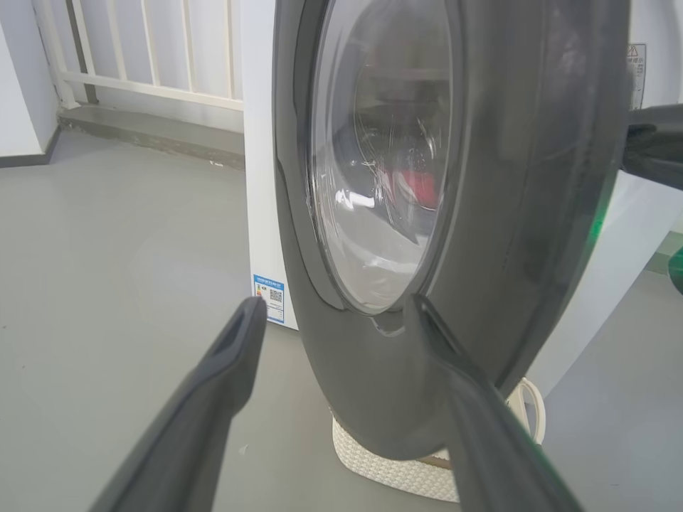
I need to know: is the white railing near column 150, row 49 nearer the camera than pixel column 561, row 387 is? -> No.
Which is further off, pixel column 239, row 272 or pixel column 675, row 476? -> Pixel column 239, row 272.
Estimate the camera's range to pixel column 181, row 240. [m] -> 0.922 m.
